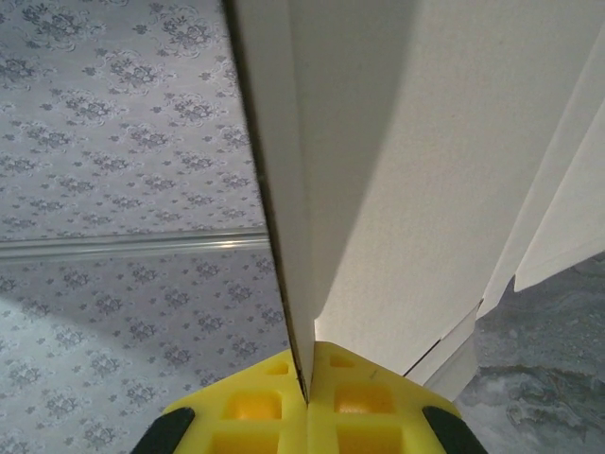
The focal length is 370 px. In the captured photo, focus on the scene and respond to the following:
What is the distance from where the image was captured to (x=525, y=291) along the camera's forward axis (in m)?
0.417

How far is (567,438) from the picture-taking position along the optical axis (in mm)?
376

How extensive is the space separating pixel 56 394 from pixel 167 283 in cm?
26.8

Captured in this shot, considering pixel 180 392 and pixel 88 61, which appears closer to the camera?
pixel 88 61

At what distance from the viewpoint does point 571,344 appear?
1.197 ft

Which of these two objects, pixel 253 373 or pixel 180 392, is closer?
pixel 253 373

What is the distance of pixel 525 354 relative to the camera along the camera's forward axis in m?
0.421

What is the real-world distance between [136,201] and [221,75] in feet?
1.075

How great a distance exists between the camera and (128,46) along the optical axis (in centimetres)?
40.4

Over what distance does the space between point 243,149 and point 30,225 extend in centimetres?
44.3

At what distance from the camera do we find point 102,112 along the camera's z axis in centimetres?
47.8

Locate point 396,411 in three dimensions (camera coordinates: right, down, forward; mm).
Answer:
(16, 31, 63)

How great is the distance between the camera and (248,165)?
0.630 metres

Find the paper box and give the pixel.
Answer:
(406,189)

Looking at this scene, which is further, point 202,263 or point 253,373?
point 202,263

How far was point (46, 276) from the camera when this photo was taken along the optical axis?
733 mm

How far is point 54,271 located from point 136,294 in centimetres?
16.9

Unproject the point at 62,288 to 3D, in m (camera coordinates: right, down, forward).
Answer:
(-0.481, 0.121, 0.730)
